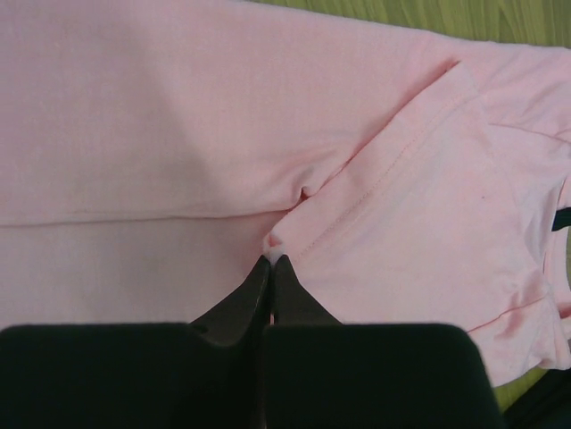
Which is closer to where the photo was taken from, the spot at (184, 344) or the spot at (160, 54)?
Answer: the spot at (184, 344)
